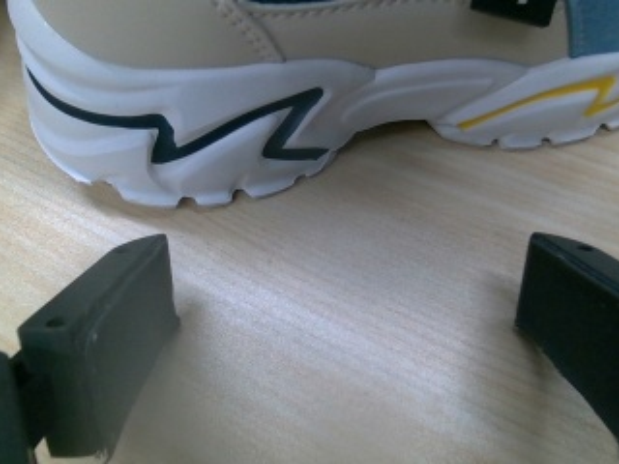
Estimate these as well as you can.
Q1. Depth check: is pixel (18, 149) in front of the desk near (335, 290) from the camera's point of view? Answer yes or no.
A1. no

Q2. I'd like the distance from the camera to pixel (206, 352). A rough figure will do.
A2. Approximately 10 cm.

Q3. For this image, determine the depth of pixel (312, 101). A rough figure will do.
A3. Depth: 10 cm.

Q4. hey which is further back, pixel (360, 190) or pixel (451, 362)
A4. Pixel (360, 190) sits farther back.

Q5. Give me the depth of pixel (556, 403). A rough figure will do.
A5. Estimated at 9 cm.

Q6. Pixel (207, 171) — depth? A rough figure will do.
A6. I'd estimate 10 cm.

